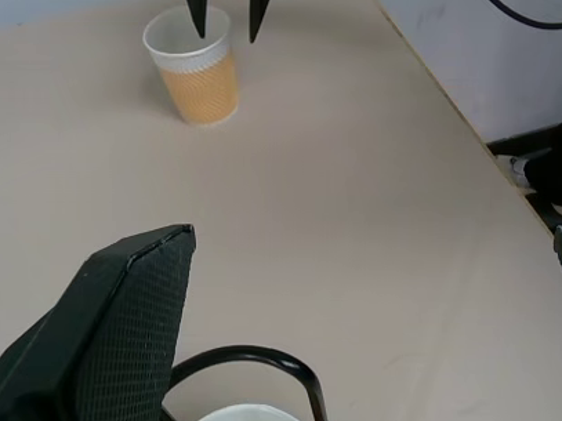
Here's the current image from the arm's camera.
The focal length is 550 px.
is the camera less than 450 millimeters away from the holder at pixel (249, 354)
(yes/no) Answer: yes
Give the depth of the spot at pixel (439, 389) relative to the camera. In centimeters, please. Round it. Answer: 30 centimeters
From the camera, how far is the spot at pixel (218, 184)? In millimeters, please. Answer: 414 millimeters
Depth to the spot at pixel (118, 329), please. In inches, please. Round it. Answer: 3 inches
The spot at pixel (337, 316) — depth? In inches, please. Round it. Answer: 13 inches
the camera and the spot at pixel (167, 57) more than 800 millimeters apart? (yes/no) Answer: no
